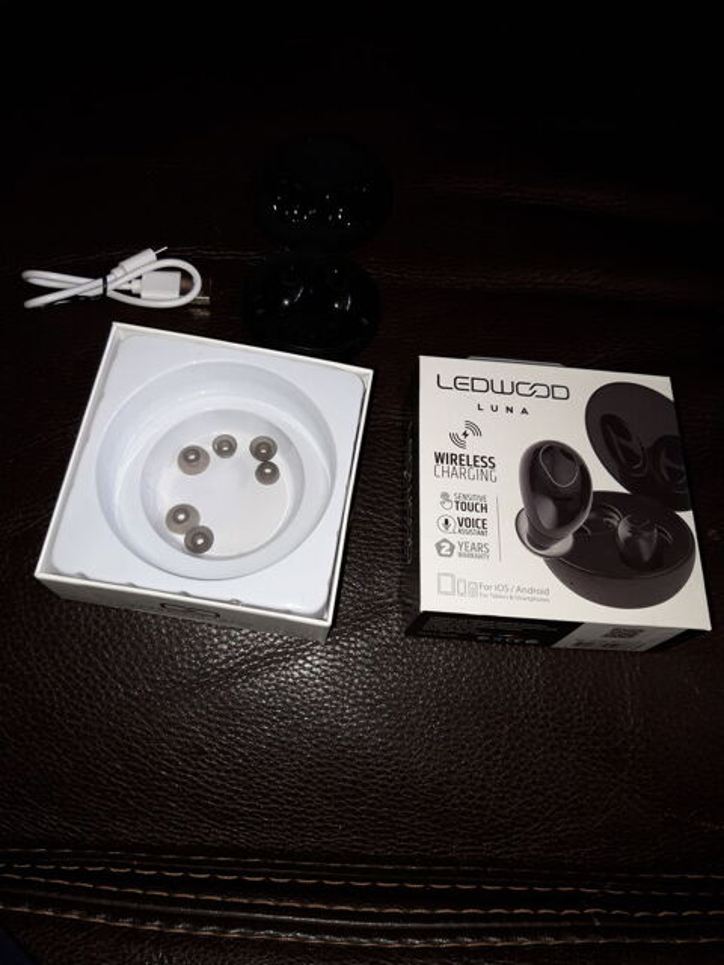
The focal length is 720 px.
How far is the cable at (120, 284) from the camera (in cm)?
35.0
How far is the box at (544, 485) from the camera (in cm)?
30.9
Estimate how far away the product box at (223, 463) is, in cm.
30.3
